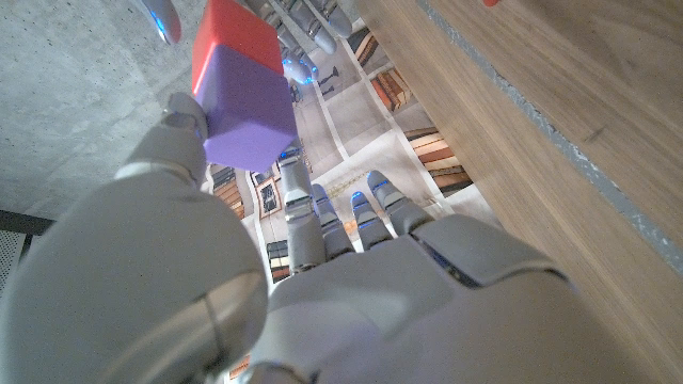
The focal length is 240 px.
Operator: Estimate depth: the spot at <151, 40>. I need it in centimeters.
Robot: 67cm.
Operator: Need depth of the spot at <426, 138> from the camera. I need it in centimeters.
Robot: 57cm.
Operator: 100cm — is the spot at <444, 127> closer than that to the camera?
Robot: Yes.
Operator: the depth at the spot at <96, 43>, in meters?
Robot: 0.64m.
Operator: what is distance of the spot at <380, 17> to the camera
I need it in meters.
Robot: 0.60m.
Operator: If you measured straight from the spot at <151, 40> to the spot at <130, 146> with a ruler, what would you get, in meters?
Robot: 0.42m.
